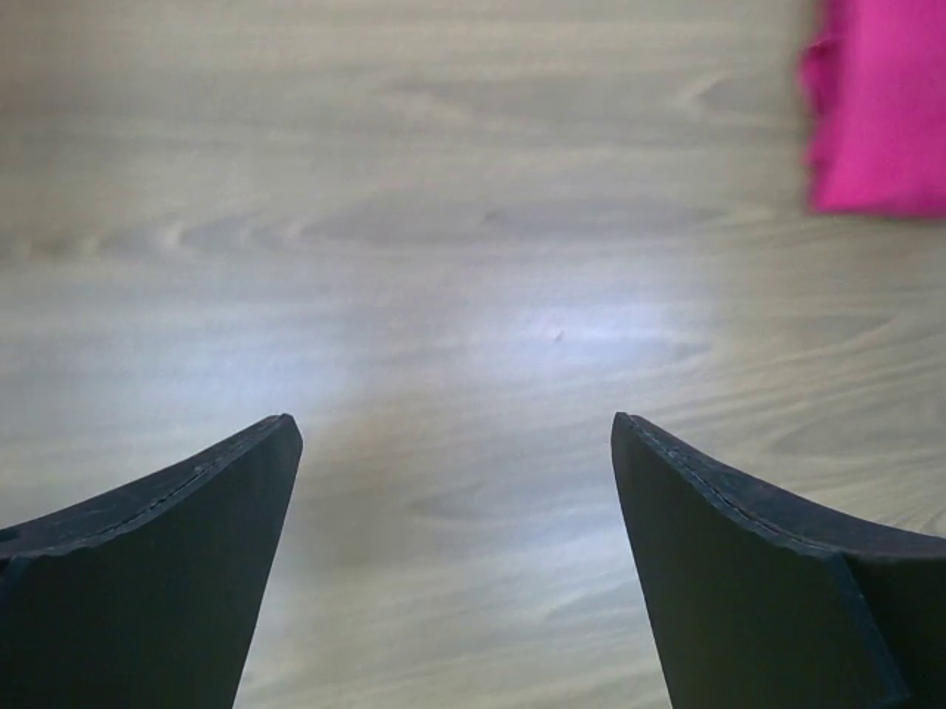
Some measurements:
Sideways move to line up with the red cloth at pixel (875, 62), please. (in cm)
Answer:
24.7 to the right
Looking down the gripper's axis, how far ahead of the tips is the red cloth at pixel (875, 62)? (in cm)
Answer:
27.5
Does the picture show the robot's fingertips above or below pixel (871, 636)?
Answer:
above
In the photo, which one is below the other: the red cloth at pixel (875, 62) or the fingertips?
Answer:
the fingertips
